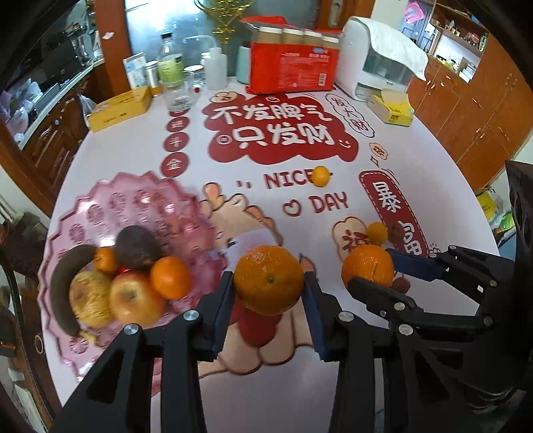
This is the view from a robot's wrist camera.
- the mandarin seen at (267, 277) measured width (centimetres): 3.7
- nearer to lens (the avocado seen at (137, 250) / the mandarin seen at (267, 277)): mandarin
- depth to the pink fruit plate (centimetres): 23.8
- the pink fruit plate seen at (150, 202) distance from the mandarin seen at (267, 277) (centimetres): 21.4
